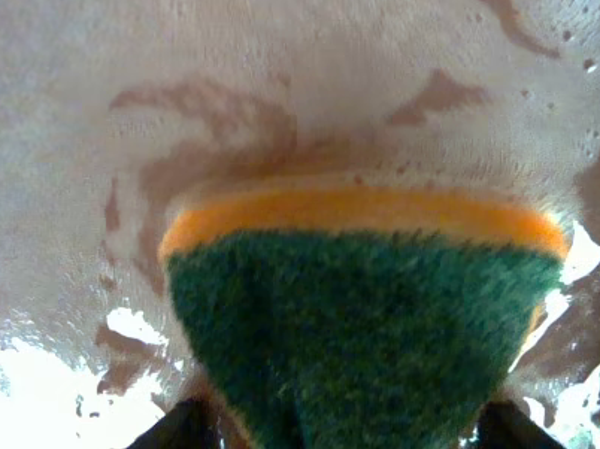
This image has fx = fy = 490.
Depth of the green-and-orange sponge from the viewer (inches)? No need to be exact.
Answer:
3 inches
Camera frame question: should the TCP go up or down to point at the green-and-orange sponge?
Answer:
Up
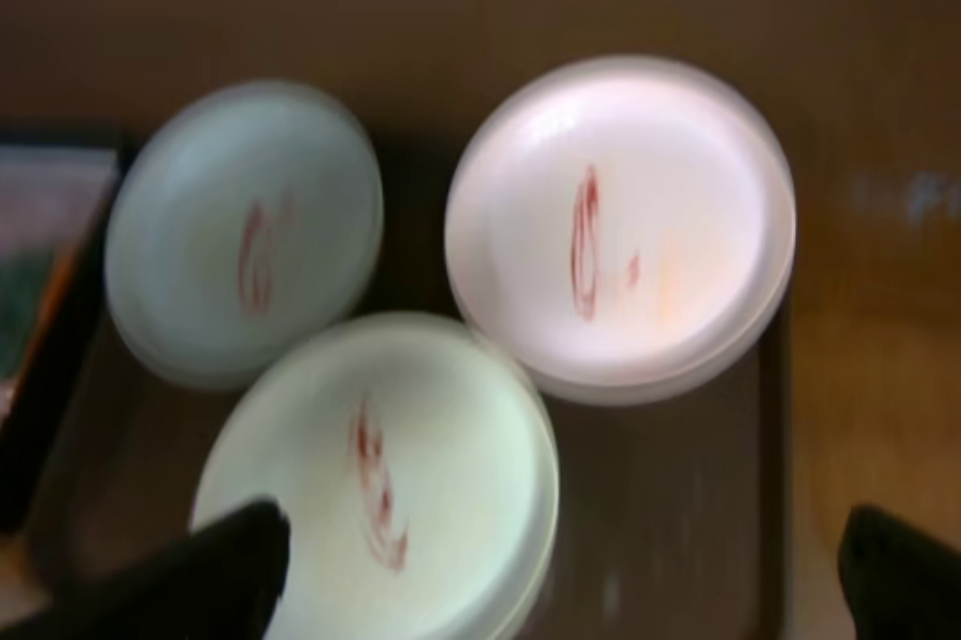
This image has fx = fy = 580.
Depth of the mint plate at (246, 224) from the viewer (inches)? No need to be exact.
Answer:
15 inches
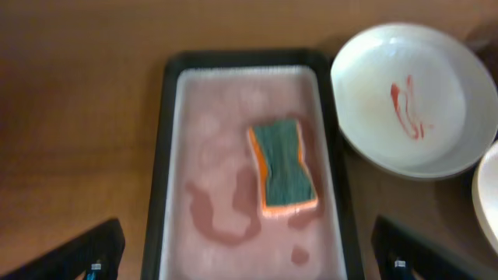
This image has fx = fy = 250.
Depth of the sponge from the viewer (inches)? No need to be exact.
Answer:
10 inches
